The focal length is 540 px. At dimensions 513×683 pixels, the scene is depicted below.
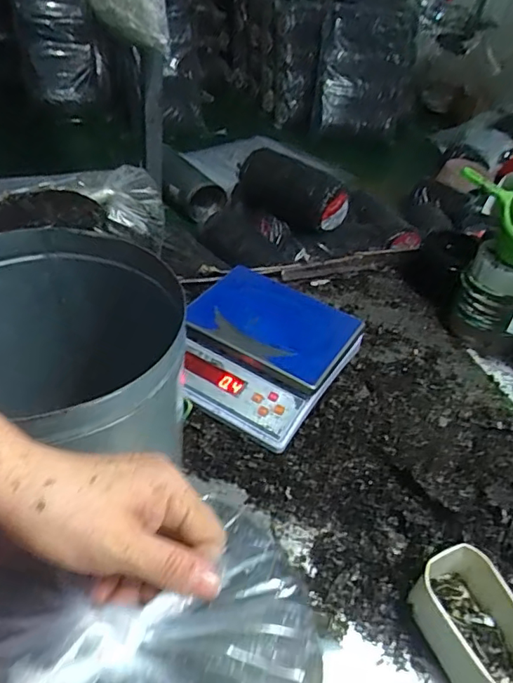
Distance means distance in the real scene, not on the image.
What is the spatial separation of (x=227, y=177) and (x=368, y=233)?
78.4 centimetres

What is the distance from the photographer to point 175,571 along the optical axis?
27.8cm

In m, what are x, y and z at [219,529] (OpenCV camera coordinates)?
(-0.021, 0.105, 0.300)

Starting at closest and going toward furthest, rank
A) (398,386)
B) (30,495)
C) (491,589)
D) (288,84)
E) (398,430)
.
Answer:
1. (30,495)
2. (491,589)
3. (398,430)
4. (398,386)
5. (288,84)

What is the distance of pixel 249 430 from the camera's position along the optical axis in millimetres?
846

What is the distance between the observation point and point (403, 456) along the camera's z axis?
851mm

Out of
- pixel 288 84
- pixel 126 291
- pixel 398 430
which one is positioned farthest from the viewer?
pixel 288 84

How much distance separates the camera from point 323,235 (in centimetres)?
197.8

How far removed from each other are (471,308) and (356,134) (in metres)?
1.880

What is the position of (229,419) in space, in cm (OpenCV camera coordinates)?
(-4.3, 12.4, 85.9)

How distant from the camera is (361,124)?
259.7cm

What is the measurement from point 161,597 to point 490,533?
0.635 meters

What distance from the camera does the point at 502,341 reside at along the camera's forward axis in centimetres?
103.2

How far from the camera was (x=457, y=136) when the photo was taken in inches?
96.31

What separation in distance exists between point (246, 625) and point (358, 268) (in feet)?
3.352

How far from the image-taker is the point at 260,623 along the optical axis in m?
0.284

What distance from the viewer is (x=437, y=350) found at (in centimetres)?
106.3

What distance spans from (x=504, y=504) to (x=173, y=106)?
2.477 m

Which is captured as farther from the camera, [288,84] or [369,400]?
[288,84]

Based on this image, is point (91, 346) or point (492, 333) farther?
point (492, 333)

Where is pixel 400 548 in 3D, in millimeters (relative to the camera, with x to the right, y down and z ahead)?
(199, 287, 743)

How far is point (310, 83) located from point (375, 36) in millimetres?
519

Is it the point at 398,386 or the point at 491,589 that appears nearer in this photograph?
the point at 491,589
